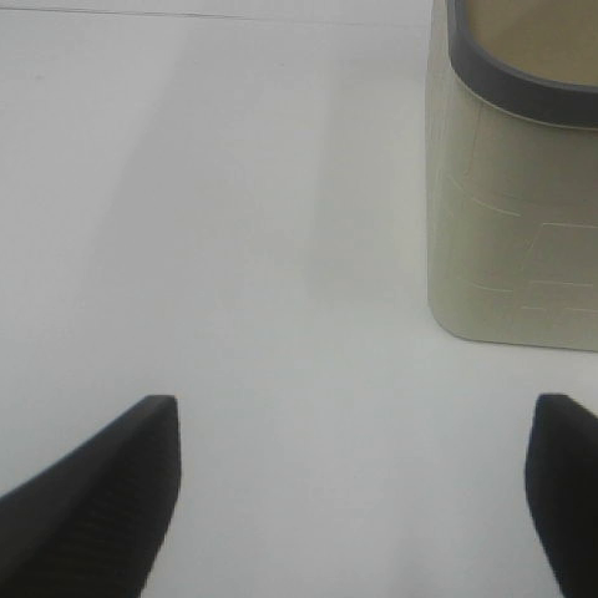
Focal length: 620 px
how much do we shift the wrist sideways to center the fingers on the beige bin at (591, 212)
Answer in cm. 12.1 cm right
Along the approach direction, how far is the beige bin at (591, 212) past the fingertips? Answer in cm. 19.5 cm
